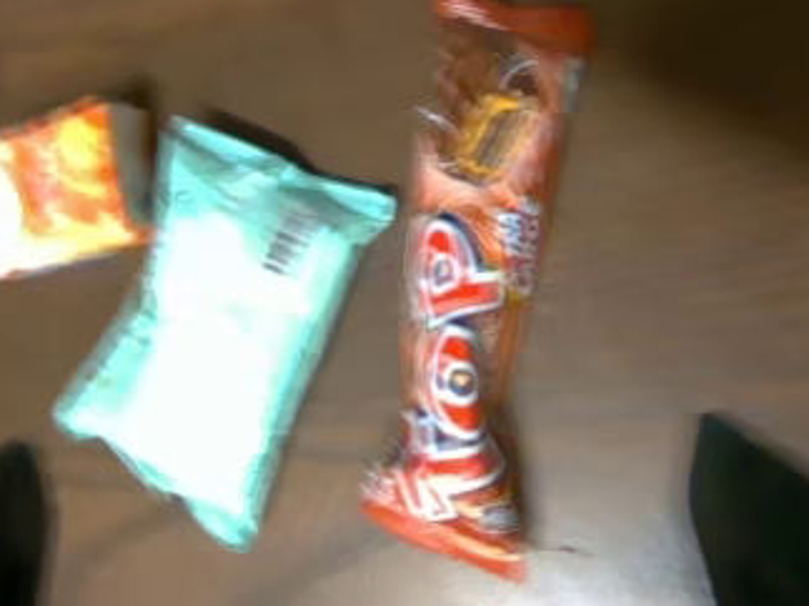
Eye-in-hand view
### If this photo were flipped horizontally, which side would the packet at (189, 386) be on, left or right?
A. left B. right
B.

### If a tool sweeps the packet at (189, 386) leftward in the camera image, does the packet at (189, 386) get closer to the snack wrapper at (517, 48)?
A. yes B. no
B.

